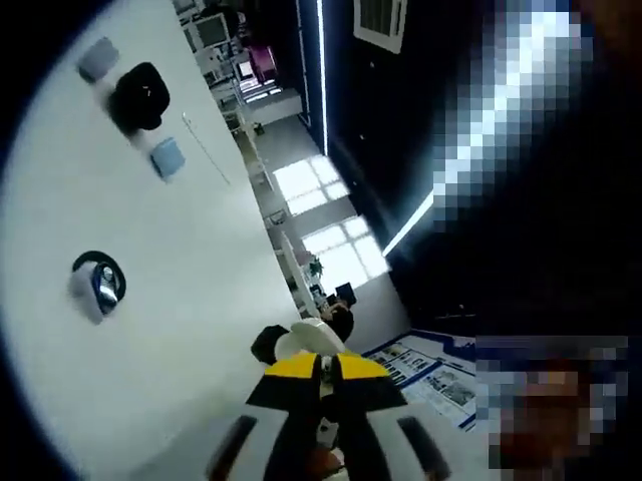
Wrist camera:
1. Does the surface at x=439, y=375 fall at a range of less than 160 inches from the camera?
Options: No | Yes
Yes
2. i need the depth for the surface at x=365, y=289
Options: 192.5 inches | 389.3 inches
192.5 inches
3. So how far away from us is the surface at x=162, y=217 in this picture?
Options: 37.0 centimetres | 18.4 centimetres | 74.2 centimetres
18.4 centimetres
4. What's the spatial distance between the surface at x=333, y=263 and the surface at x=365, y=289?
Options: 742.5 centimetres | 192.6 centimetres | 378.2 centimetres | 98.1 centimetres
98.1 centimetres
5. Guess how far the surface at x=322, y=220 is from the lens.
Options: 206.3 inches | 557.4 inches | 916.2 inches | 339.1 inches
206.3 inches
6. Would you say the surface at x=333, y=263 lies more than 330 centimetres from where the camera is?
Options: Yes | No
Yes
